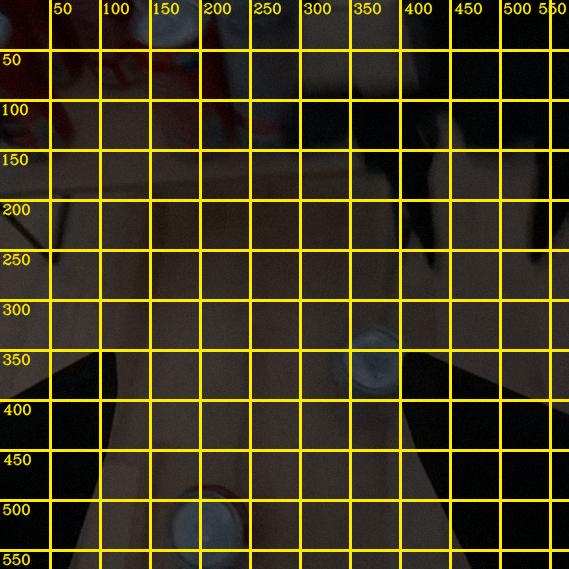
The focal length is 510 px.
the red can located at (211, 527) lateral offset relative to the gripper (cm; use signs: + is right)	-1.5
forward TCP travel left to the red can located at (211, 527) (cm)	18.0
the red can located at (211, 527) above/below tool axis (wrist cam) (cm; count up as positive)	-22.0
